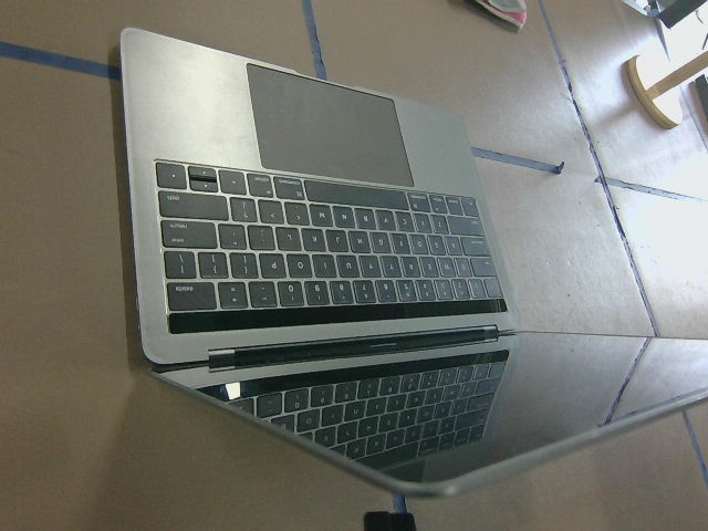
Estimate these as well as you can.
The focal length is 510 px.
Not the pixel distance, the real one: how far is pixel (551, 23) from pixel (48, 293)? Use m. Number only.
0.725
Pixel (84, 191) — depth? Use m. Number only.
0.284
Pixel (347, 448) and pixel (306, 61): which one is nearer to the camera?
pixel (347, 448)
Tell me the distance between the camera and pixel (93, 363). Use m. Number only.
0.257
Is pixel (551, 23) in excess of 1 metre from the lens?
no
Would pixel (48, 293) be farther from the viewpoint than pixel (617, 116)?
no
